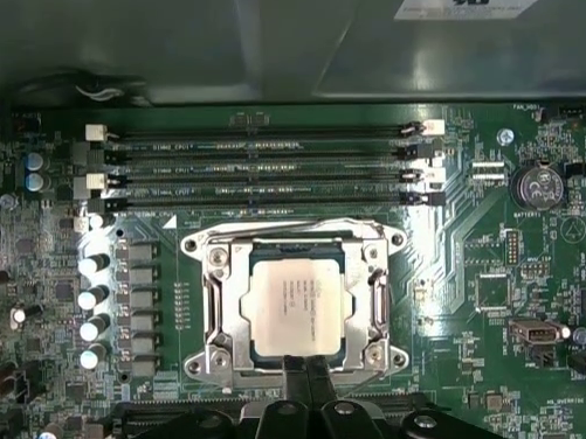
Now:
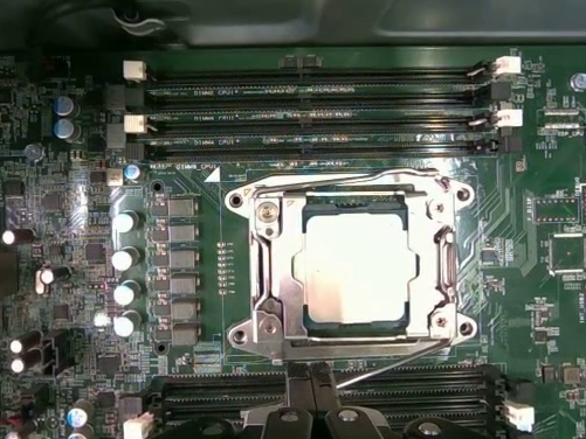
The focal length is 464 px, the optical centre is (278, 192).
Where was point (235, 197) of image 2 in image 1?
[190, 242]
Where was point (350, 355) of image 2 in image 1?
hidden
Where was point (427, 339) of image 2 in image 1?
[362, 370]
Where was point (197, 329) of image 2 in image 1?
[155, 361]
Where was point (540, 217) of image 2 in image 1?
[468, 260]
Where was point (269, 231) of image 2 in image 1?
[220, 273]
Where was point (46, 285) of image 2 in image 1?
[19, 323]
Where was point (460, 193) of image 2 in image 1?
[394, 238]
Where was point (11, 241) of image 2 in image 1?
out of view
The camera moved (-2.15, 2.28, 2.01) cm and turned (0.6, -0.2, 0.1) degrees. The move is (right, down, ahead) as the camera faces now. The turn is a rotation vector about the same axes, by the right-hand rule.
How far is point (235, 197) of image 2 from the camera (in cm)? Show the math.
Match in image 1: (190, 242)
Lens distortion: small
With the camera's turn undone = (190, 242) rotated by (-0.6, 0.2, -0.1) degrees = (192, 247)
Shift in y = 247 − 197 = 50 px
Pixels from centre = 247 − 192 = 55 px
Depth = (focal length × move down − pixels from centre × move ahead) ÷ shift = (464 × 2.28 − 55 × 2.01) ÷ 50 = (1057.92 − 110.55) ÷ 50 = 947.37 ÷ 50 = 18.9 cm
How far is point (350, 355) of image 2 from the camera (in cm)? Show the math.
Match in image 1: hidden, so can't triangulate
Depth by eye ≈ 18.9 cm
